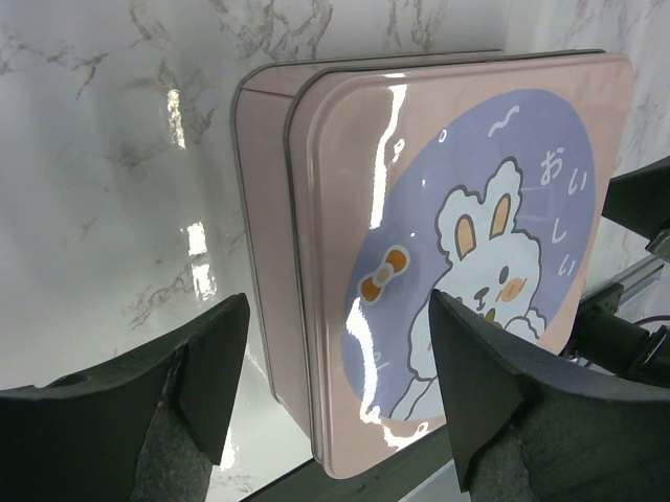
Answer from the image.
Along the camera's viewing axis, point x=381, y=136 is 13 cm out.
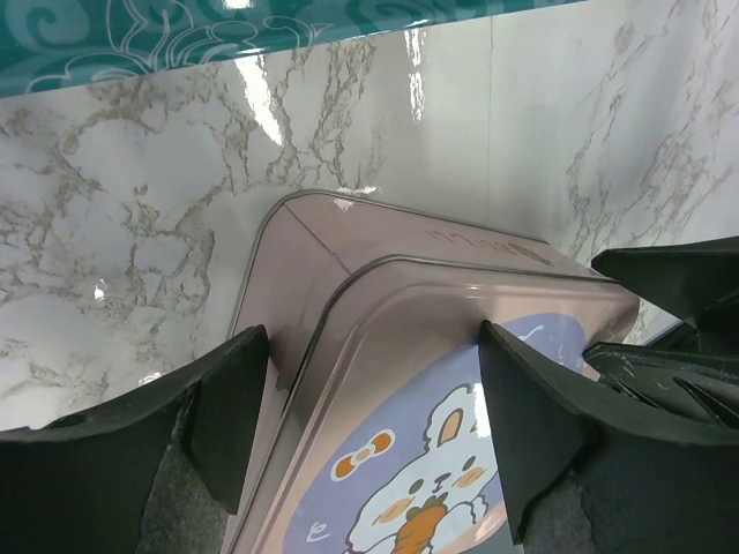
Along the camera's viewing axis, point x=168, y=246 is 15 cm out.
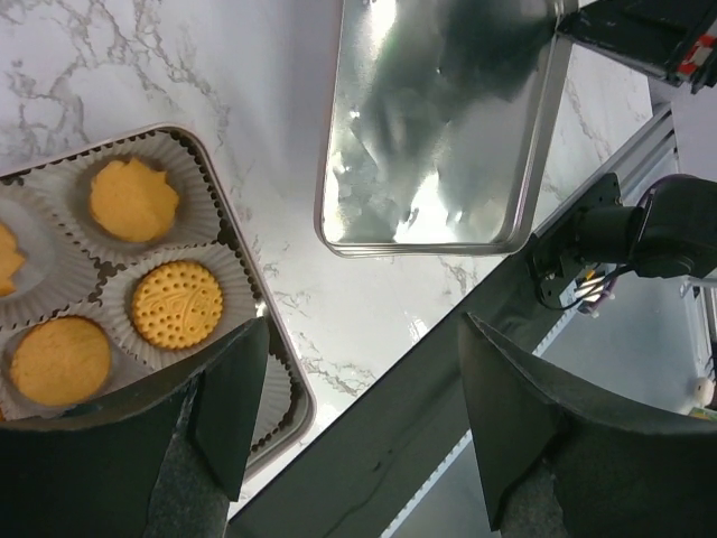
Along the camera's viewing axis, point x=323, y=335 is 32 cm out.
